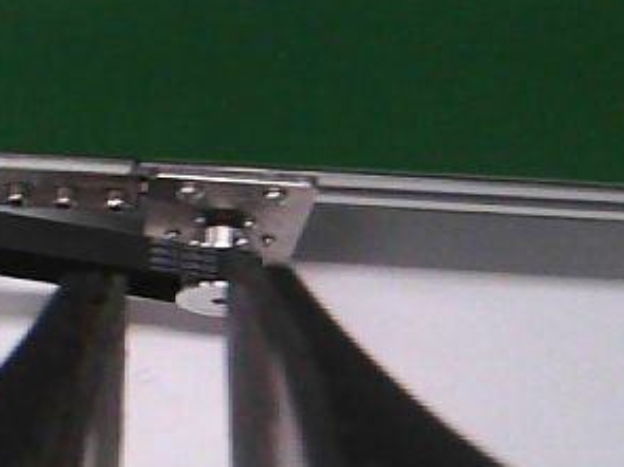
> What's the range from the camera to pixel 176,96 in millimeters? Answer in JSON.
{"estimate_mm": 301}
> Which is the far one, pixel 276,398 or pixel 563,159? Answer in JSON.
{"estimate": "pixel 563,159"}
> Pixel 273,362 and pixel 555,34: which one is nearer to the camera? Answer in JSON.
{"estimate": "pixel 273,362"}
